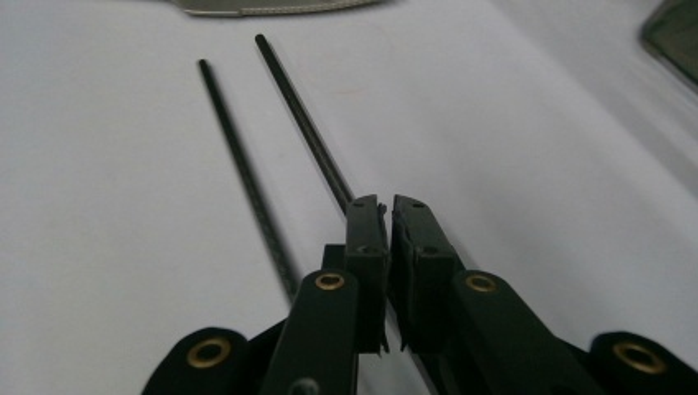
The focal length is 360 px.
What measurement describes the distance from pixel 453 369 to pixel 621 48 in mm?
141

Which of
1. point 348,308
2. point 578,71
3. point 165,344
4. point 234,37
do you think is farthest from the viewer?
point 234,37

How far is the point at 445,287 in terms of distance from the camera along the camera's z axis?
70 mm

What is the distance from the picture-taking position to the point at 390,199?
0.395 ft

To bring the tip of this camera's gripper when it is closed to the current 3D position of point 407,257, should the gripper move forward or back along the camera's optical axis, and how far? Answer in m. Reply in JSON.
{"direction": "back", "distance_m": 0.037}

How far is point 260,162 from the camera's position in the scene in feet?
0.426

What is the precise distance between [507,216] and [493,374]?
0.074 meters

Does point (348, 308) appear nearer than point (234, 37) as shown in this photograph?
Yes

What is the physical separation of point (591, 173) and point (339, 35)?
0.356 feet

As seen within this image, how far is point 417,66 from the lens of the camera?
5.53 inches

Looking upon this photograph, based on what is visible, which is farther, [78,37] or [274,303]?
[78,37]

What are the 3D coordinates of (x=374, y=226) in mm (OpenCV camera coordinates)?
(6, 7, 81)

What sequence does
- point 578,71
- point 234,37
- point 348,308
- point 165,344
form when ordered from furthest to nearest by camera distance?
point 234,37 → point 578,71 → point 165,344 → point 348,308

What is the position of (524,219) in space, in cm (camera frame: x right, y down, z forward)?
(5.6, 0.7, 11.4)

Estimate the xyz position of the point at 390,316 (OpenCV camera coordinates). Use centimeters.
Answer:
(1.1, 3.1, 9.2)

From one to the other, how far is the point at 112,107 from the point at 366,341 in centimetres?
14.1

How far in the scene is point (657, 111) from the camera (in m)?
0.124

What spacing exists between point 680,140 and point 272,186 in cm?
13.9

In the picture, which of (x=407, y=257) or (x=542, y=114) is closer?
(x=407, y=257)

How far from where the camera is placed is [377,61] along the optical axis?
5.63 inches

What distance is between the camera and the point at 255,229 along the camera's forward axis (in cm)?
12.0

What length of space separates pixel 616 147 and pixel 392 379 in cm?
10.6

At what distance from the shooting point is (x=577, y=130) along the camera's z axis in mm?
124

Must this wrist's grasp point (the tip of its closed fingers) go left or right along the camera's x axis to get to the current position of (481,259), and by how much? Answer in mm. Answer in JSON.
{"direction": "right", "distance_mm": 32}

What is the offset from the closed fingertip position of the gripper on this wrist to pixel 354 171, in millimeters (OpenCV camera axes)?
(-7, -15, 13)

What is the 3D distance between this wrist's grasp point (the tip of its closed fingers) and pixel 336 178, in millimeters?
22

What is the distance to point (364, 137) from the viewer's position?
0.427 feet
